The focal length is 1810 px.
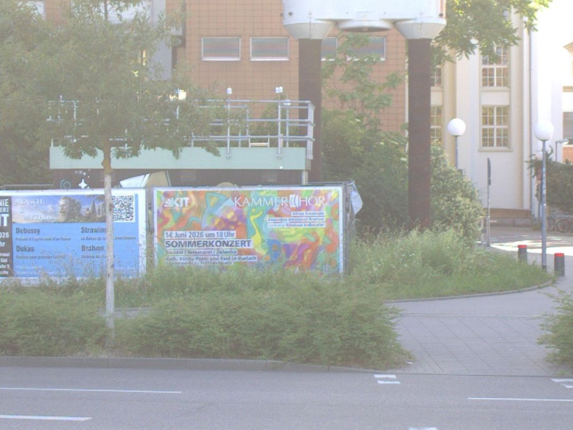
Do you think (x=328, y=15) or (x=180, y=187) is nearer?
(x=180, y=187)

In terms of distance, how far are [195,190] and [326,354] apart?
1087 centimetres

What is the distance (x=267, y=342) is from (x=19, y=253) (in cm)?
1184

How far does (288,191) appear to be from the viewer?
107ft

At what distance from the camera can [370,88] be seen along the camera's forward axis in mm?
50177

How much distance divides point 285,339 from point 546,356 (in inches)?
132

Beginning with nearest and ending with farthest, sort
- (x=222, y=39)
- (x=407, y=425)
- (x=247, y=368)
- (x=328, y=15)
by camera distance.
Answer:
(x=407, y=425) → (x=247, y=368) → (x=328, y=15) → (x=222, y=39)

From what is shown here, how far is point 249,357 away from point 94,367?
190 cm

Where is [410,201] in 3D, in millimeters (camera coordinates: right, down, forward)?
(2898, -323, 42518)

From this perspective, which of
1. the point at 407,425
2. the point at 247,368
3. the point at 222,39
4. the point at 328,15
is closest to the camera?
the point at 407,425

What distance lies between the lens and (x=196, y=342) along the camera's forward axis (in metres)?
22.5

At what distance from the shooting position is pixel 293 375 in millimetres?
21124

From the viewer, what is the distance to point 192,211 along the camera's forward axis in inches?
1272

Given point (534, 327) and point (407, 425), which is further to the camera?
point (534, 327)

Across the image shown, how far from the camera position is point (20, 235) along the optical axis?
108 feet

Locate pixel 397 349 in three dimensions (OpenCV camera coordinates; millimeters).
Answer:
(1363, 1635, 22135)

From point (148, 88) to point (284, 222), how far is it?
1038 cm

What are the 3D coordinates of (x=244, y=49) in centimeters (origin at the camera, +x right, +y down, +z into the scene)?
(-141, -551, 6093)

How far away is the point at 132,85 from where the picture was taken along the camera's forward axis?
22423mm

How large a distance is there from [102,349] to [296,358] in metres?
2.60

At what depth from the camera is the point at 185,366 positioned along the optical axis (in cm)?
2205

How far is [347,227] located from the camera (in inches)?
1285

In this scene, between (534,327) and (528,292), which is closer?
(534,327)
